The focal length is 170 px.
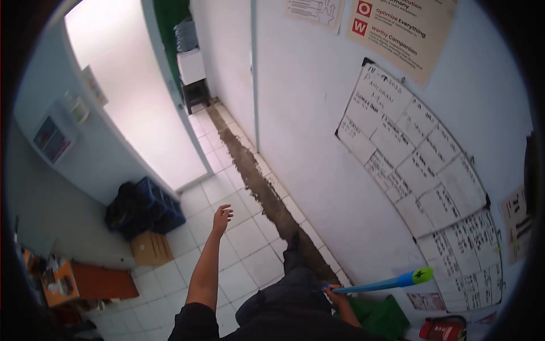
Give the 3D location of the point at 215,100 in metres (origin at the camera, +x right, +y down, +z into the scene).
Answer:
(-0.864, -1.126, 2.386)

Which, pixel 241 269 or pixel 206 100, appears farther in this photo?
pixel 206 100

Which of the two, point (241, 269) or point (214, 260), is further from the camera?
point (241, 269)

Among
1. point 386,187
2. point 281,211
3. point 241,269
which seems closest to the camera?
point 386,187

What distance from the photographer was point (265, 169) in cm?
186.4

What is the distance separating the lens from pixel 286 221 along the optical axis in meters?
1.594

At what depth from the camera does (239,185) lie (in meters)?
1.757

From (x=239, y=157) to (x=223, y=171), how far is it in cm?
24.0

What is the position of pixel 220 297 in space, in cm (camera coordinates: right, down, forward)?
(-44.3, 105.6, 118.2)

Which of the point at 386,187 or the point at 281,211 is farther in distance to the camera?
the point at 281,211

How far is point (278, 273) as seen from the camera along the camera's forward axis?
1343 mm

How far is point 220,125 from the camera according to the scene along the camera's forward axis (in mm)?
2154

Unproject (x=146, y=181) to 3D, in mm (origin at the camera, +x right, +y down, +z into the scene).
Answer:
(-924, 51, 1039)

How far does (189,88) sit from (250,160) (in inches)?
55.13

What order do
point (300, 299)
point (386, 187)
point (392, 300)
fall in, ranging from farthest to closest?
point (392, 300), point (386, 187), point (300, 299)

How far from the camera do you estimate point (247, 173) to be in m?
1.826

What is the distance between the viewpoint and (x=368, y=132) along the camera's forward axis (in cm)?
55.8

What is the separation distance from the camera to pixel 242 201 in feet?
5.496

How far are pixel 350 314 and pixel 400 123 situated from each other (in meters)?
0.693

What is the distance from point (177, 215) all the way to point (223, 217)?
3.224 ft

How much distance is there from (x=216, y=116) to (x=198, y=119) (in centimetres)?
26.7

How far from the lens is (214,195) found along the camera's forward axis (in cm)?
171.2

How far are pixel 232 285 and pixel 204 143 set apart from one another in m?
1.597
